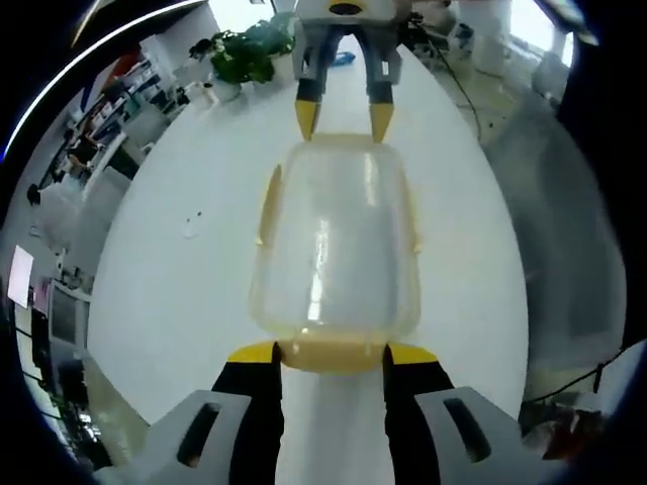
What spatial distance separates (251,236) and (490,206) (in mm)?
409

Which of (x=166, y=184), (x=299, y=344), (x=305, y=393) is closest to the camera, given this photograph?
(x=299, y=344)

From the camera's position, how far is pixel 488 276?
0.799ft

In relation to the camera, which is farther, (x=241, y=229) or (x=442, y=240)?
(x=241, y=229)

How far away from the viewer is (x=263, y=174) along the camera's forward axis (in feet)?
1.30

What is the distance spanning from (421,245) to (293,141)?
1.092 ft

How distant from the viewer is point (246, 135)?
1.567 ft

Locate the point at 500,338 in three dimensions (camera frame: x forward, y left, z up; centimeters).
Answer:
(20.3, -23.7, -13.3)

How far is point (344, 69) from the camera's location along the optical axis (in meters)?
0.58

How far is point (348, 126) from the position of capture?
415mm

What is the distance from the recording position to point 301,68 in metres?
0.15

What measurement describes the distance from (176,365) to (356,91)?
762 millimetres

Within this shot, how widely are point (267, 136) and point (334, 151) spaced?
13.01 inches

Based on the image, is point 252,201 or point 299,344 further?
point 252,201

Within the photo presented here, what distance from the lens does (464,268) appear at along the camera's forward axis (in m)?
0.26

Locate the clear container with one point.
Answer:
(335, 243)

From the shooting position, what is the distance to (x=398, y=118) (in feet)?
1.33

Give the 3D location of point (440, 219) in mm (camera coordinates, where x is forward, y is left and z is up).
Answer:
(293, -167, 36)
